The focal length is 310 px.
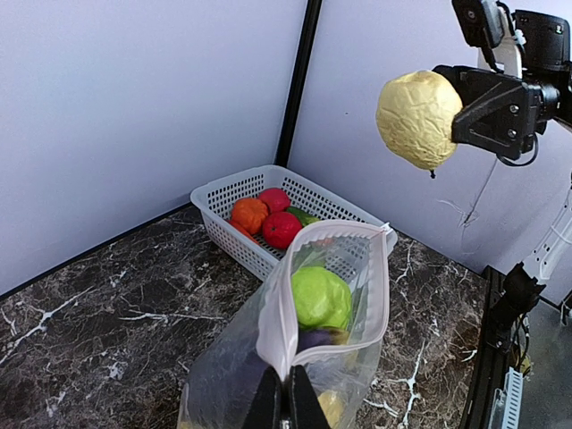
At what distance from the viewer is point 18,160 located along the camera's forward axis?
1.171 feet

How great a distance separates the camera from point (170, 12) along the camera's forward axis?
18.05 inches

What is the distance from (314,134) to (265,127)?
0.154 meters

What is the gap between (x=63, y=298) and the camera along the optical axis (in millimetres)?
420

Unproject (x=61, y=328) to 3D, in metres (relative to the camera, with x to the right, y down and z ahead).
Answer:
(-0.340, 0.176, 0.375)

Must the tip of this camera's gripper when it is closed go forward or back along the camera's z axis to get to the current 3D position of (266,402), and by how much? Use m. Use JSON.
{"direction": "back", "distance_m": 0.023}

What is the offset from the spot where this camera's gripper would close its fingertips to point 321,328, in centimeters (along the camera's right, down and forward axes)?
(3.1, 3.3, 13.4)

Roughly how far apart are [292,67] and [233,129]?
276 mm

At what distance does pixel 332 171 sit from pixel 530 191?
58.4 centimetres

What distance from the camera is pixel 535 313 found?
0.576 m

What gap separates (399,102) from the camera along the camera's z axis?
0.195m

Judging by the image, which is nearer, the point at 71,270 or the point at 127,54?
the point at 127,54

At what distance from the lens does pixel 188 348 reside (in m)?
0.412

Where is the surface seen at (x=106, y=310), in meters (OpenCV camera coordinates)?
(-0.278, 0.153, 0.428)

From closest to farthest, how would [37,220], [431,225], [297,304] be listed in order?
[297,304] → [37,220] → [431,225]

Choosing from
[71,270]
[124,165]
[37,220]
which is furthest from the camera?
[124,165]

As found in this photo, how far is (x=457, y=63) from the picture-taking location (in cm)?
59.7

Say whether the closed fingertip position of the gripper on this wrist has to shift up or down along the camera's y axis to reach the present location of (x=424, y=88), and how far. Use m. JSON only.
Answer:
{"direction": "up", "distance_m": 0.145}

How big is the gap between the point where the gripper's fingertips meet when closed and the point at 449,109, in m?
0.199

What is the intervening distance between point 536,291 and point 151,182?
830mm

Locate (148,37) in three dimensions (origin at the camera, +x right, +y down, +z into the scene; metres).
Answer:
(-0.233, -0.322, 0.454)

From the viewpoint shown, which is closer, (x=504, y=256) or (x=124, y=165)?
(x=124, y=165)

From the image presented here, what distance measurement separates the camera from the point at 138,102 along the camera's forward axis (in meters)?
0.510

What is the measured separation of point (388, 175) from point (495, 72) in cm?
63.5

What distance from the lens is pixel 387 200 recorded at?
85.6cm

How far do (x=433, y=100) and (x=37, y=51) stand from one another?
1.657 feet
